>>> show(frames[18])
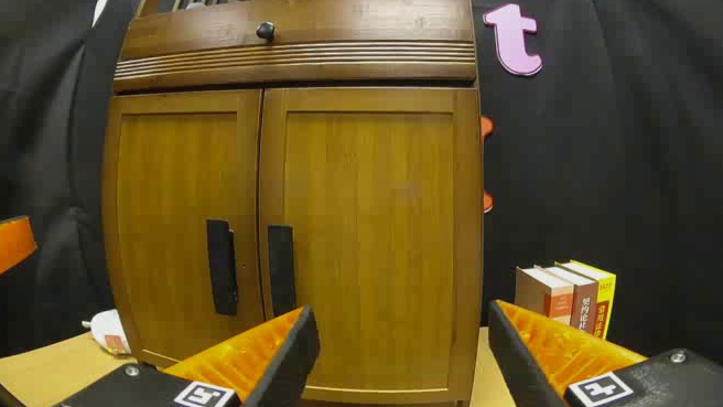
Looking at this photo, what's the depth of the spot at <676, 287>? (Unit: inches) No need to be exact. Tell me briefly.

About 28 inches.

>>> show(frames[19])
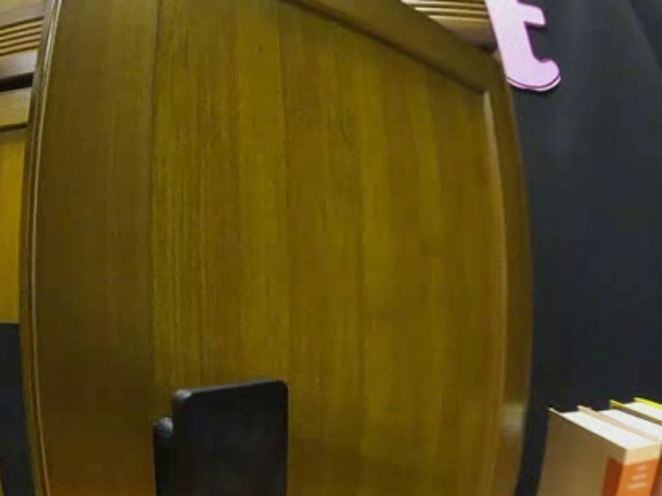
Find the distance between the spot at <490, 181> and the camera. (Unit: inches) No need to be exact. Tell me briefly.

That's 12 inches.

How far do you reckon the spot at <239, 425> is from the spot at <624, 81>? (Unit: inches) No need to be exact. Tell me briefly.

I'd say 46 inches.

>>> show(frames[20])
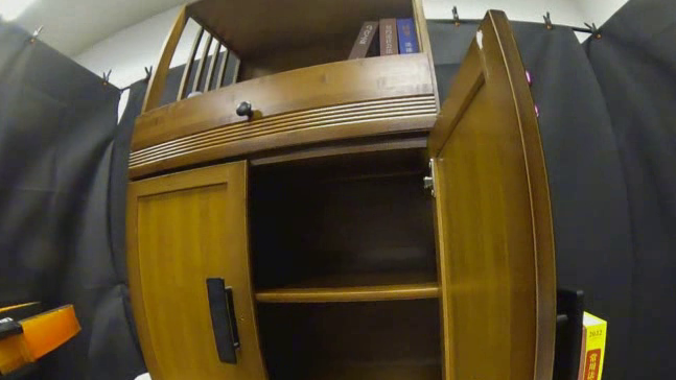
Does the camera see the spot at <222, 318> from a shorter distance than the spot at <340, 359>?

Yes.

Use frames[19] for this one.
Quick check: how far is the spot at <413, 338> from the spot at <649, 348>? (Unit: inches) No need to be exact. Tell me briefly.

Straight line: 34 inches.

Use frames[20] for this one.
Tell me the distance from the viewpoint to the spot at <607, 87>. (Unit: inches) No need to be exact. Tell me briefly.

It's roughly 34 inches from the lens.

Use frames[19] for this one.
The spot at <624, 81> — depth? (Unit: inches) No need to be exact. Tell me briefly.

Approximately 37 inches.

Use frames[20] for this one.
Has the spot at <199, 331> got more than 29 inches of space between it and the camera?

No.

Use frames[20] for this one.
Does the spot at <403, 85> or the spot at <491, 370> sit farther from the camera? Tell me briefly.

the spot at <403, 85>

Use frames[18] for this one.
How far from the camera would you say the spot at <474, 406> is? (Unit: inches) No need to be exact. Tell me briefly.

Looks like 22 inches.

